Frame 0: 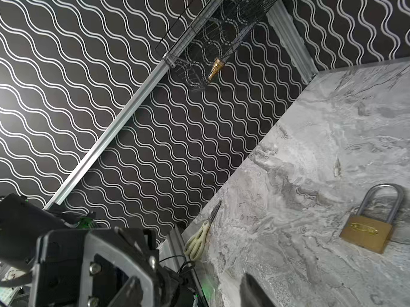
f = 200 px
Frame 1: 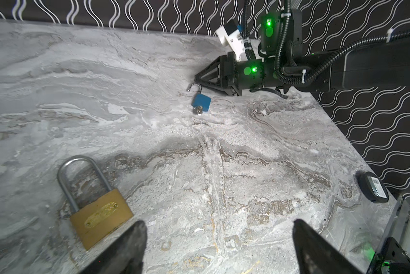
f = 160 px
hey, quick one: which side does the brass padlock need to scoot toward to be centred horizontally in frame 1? right
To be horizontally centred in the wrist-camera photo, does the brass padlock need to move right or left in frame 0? left
